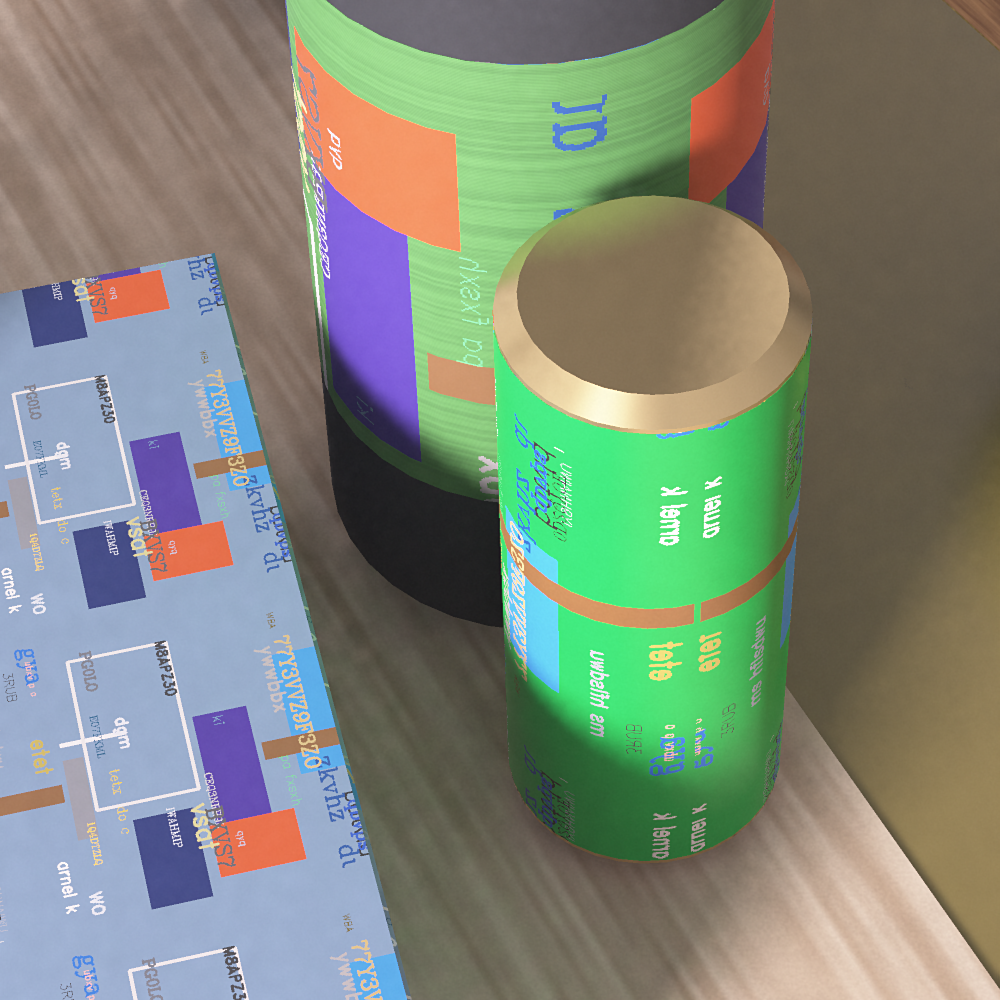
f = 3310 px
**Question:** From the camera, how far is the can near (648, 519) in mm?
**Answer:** 549 millimetres

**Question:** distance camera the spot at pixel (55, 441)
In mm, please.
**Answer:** 609 millimetres

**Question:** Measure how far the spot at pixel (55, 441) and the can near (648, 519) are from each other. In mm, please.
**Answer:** 123 millimetres

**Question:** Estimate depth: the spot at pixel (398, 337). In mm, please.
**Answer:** 614 millimetres

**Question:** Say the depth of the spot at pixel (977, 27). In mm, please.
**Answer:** 2076 millimetres

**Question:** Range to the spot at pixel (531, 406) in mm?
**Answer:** 541 millimetres

